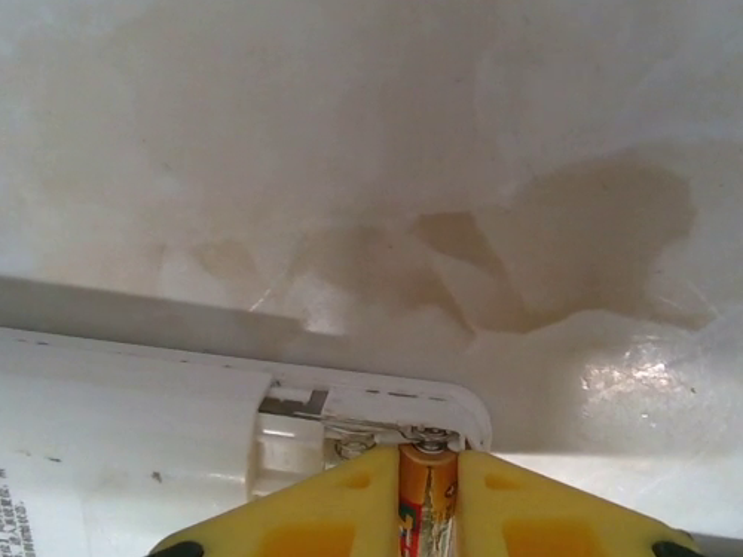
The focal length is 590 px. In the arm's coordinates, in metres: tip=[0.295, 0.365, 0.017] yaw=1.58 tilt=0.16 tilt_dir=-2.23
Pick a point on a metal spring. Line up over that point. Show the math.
Metal spring: pixel (422, 443)
Spot straight below the gripper: (429, 480)
Error right in the image ≈ -0.001 m
Error up in the image ≈ 0.007 m
Image right, in the arm's axes = (cos(yaw), sin(yaw)) = (cos(1.58), sin(1.58)) = (-0.009, 1.000)
Image up, in the arm's axes = (-sin(yaw), cos(yaw)) = (-1.000, -0.009)
Move = error right × image right + error up × image up = -0.001 × (-0.009, 1.000) + 0.007 × (-1.000, -0.009) = (-0.007, -0.001) m
Goal = tip + move = (0.295, 0.365) + (-0.007, -0.001) = (0.288, 0.364) m
Distance to move = √((-0.007)² + (-0.001)²) = 0.007 m
Lined up before the move (within 0.02 m)? 0.007 < 0.02, so yes
